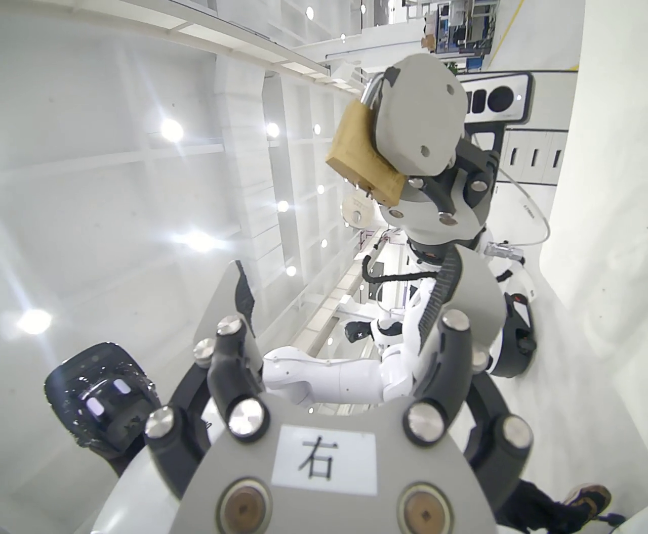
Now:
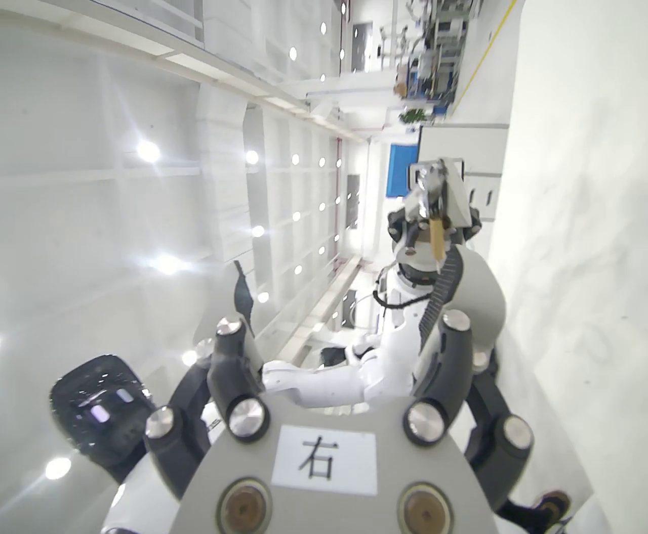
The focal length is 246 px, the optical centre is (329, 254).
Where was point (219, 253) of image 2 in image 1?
[247, 229]
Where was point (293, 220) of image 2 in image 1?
[317, 193]
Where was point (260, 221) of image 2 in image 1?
[285, 196]
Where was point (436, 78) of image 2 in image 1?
[469, 26]
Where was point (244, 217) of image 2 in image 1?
[268, 193]
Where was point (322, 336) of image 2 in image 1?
[349, 308]
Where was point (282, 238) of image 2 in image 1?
[307, 212]
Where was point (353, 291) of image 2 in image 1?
[380, 263]
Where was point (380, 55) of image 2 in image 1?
[406, 5]
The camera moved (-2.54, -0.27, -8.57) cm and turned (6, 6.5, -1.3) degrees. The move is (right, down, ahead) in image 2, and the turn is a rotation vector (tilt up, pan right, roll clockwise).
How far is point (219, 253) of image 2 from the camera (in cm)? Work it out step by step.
Same point in image 1: (247, 229)
Lens distortion: small
Without the rotation = (247, 229) rotated by (-6, -6.5, 1.3) degrees = (216, 252)
Parallax in x = 216 - 219 = -3 px, too small to triangulate
Depth by eye ≈ 420.0 cm
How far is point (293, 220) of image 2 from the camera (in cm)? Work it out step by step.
Same point in image 1: (317, 193)
Lens distortion: small
Without the rotation = (317, 193) rotated by (-6, -6.5, 1.3) degrees = (290, 219)
Parallax in x = 290 - 293 = -3 px, too small to triangulate
Depth by eye ≈ 616.3 cm
